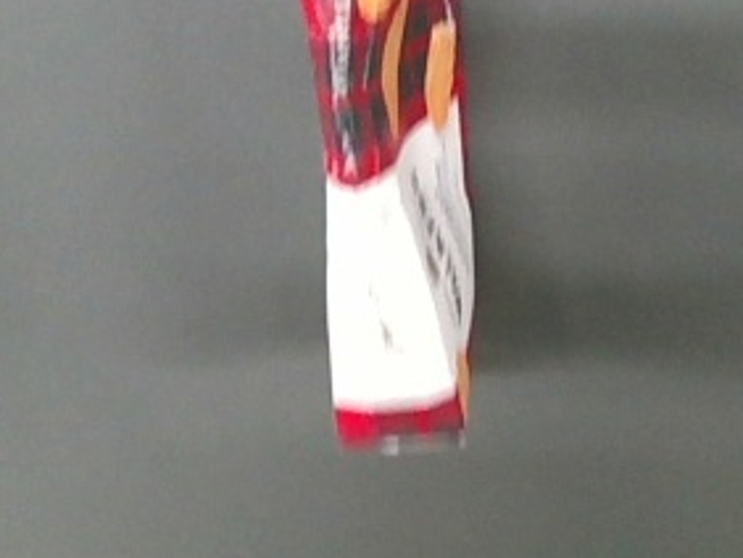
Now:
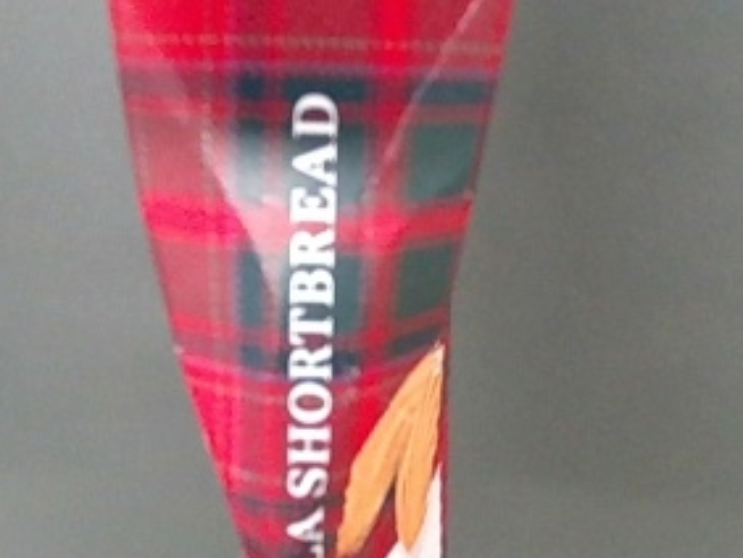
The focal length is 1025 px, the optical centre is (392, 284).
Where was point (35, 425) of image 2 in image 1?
[101, 420]
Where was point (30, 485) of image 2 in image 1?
[94, 483]
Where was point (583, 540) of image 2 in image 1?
[665, 556]
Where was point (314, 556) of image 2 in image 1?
moved
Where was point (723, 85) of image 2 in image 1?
out of view
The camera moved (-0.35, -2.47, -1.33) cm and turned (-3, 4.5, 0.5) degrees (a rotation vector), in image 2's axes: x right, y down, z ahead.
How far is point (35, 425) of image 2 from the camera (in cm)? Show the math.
Match in image 1: (101, 420)
Lens distortion: small
Without the rotation = (101, 420) rotated by (3, -4.5, -0.5) degrees = (15, 371)
Disparity in y = 371 - 425 = -54 px
Pixels from centre = 371 - 284 = 87 px
Depth = (focal length × move down - pixels from centre × move ahead) / disparity = (1025 × (-2.47) - 87 × (-1.33)) / (-54) = (-2531.75 - (-115.71)) / (-54) = -2416.04 / (-54) = 44.7 cm
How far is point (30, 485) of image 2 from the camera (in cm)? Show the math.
Match in image 1: (94, 483)
Lens distortion: small
Without the rotation = (94, 483) rotated by (3, -4.5, -0.5) degrees = (9, 435)
Disparity in y = 435 - 485 = -50 px
Pixels from centre = 435 - 284 = 151 px
Depth = (focal length × move down - pixels from centre × move ahead) / disparity = (1025 × (-2.47) - 151 × (-1.33)) / (-50) = (-2531.75 - (-200.83)) / (-50) = -2330.92 / (-50) = 46.6 cm
